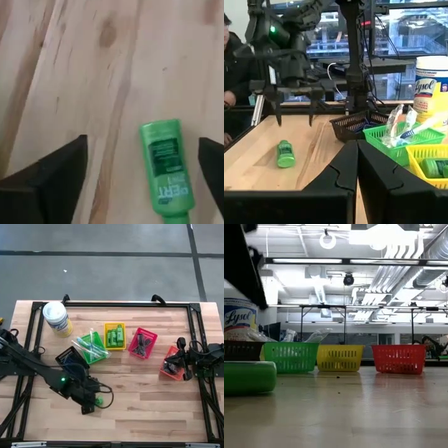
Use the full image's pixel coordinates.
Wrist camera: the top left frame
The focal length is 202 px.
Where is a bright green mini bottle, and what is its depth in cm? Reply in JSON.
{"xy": [166, 169], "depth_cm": 17.7}
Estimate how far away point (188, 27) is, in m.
0.230
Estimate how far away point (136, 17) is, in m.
0.229
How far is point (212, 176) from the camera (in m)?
0.093
